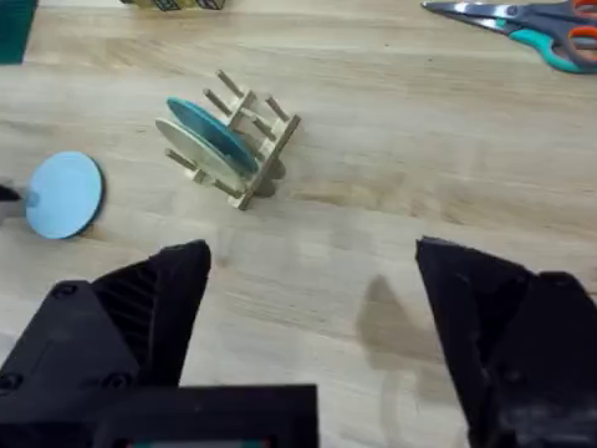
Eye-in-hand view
The distance from the camera to the dish rack seen at (269, 135) is 50.9 centimeters.
Between the surface at (326, 213) and the light blue plate seen at (65, 193), the one that lies farther from the camera is the light blue plate seen at (65, 193).
In the depth comparison of the surface at (85, 24) and the surface at (358, 115), the closer one is the surface at (358, 115).
In the depth comparison of the surface at (280, 378) and the surface at (204, 87), the closer one is the surface at (280, 378).
